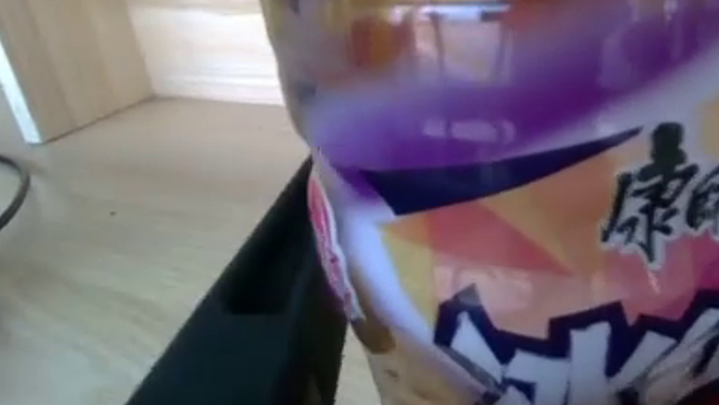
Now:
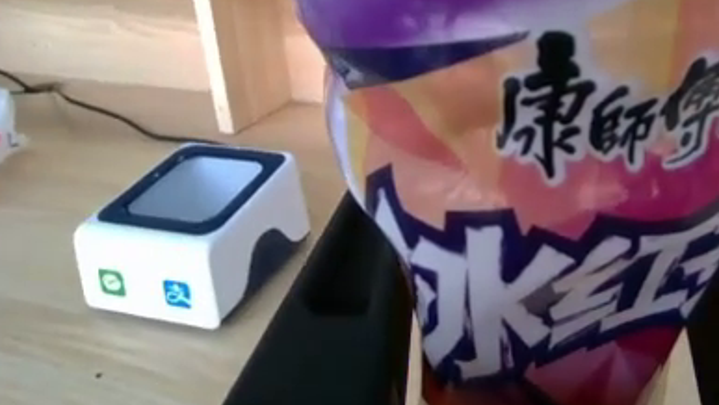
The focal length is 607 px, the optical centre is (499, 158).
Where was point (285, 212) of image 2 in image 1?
out of view
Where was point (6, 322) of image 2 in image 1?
out of view
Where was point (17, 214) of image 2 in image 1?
out of view
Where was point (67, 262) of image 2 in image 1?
out of view
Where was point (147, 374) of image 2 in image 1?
out of view
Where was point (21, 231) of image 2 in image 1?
out of view
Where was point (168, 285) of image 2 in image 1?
out of view
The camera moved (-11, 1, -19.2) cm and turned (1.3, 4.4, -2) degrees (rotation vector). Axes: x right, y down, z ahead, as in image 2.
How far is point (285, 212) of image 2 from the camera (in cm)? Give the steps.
Match in image 1: out of view, so can't triangulate
Estimated depth ≈ 39.0 cm
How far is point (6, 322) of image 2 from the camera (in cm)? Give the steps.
Match in image 1: out of view, so can't triangulate
Estimated depth ≈ 32.1 cm
